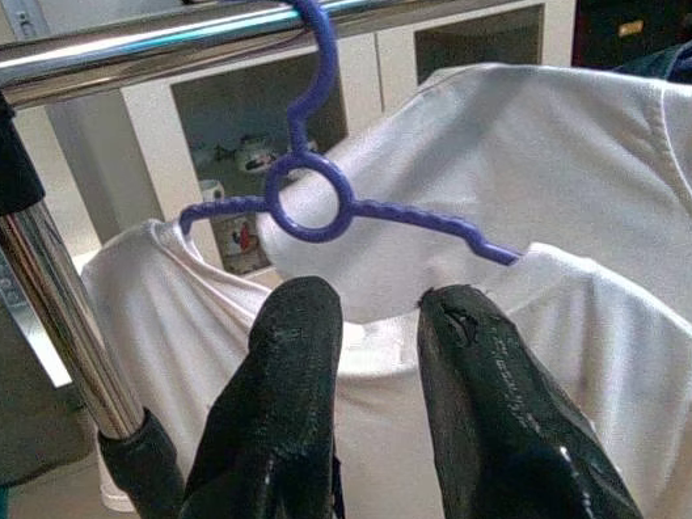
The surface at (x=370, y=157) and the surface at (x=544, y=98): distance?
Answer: 10.2 cm
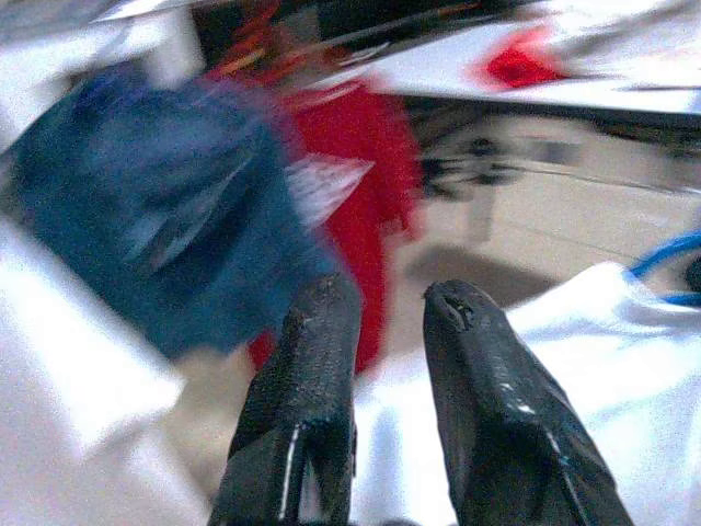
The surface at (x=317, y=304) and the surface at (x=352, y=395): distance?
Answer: 1.8 cm
